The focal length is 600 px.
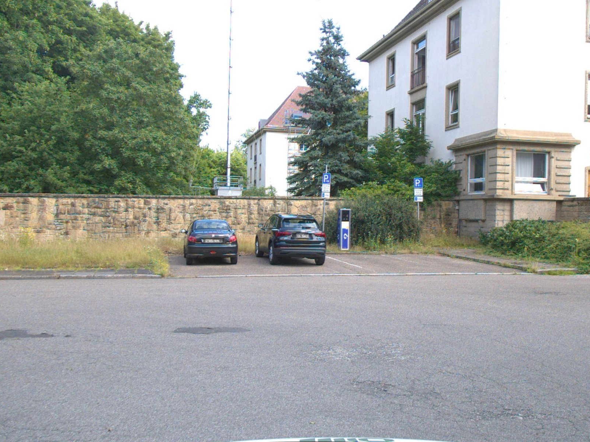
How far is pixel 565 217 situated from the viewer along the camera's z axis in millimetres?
21521

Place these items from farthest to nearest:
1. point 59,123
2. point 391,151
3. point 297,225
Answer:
point 59,123
point 391,151
point 297,225

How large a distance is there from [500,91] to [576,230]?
799 centimetres

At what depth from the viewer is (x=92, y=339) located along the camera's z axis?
7047 mm

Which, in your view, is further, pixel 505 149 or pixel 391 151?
pixel 391 151

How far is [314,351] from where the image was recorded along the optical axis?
656cm

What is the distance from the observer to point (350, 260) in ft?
67.8

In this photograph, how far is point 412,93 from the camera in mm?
34848

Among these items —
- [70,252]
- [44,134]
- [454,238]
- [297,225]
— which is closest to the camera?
[70,252]

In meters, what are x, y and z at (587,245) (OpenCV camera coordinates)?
(9.73, 0.78, 19.53)

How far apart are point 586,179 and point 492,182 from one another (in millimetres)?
4633

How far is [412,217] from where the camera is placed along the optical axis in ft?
84.7

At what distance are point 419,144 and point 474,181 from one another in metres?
3.79

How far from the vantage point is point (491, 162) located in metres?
26.5

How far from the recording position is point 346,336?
739 cm

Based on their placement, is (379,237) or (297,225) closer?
(297,225)

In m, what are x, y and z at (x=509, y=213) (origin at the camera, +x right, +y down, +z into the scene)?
(9.54, -0.31, 26.18)

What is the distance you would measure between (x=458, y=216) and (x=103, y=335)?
80.2 ft

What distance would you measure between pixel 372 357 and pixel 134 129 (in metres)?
32.0

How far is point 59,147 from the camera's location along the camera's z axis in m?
34.8

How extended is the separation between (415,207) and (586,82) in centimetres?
956

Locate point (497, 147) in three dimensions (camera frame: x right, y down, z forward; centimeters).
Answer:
(898, -311, 2610)

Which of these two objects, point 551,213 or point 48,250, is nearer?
point 48,250
